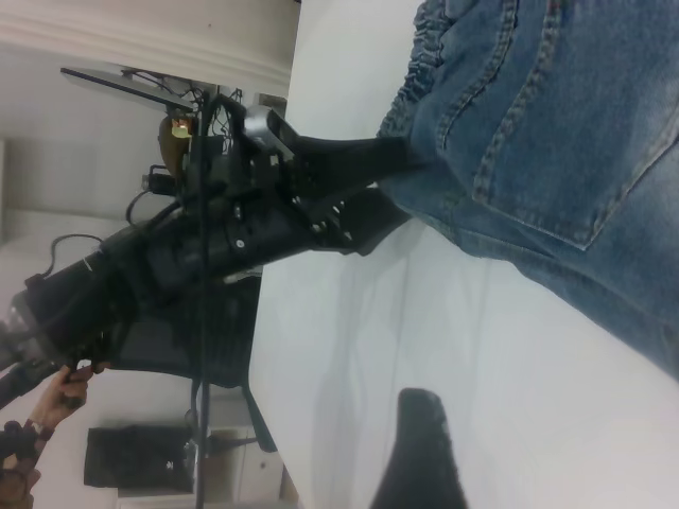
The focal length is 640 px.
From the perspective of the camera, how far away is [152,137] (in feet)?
9.884

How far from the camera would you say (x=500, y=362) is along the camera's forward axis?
1.242 feet

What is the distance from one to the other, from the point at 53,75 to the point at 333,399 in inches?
102.66

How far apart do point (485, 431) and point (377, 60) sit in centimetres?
35.3

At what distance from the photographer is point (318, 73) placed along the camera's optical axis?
751 millimetres

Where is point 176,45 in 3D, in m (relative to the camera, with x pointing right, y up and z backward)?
(-0.209, 0.287, -0.865)

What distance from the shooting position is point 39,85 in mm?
2744

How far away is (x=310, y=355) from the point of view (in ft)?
2.283

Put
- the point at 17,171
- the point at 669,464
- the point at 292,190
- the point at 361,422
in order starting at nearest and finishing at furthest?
the point at 669,464
the point at 292,190
the point at 361,422
the point at 17,171

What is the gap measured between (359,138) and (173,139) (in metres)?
2.521

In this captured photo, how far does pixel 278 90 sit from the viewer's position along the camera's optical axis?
3.171 ft

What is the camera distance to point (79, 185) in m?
2.928

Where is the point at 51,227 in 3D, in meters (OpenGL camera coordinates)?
(-1.270, 0.147, -2.929)

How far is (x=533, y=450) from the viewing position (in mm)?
347

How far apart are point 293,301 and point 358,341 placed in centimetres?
20.5

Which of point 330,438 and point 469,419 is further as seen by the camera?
point 330,438

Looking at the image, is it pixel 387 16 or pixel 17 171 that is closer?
pixel 387 16

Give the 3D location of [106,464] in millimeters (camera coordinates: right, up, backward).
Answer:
(-974, -881, -2796)

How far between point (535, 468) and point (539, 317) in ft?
0.262

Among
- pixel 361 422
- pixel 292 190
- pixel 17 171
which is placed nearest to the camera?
pixel 292 190

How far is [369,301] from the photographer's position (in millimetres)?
556

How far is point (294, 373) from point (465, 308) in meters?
0.365

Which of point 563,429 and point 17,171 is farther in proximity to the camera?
point 17,171
